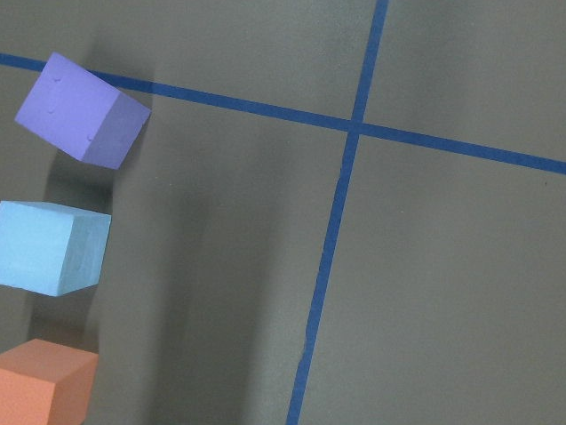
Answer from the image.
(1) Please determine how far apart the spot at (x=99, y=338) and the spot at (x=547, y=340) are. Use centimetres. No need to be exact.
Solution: 38cm
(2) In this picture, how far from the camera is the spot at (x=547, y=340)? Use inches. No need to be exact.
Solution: 13in
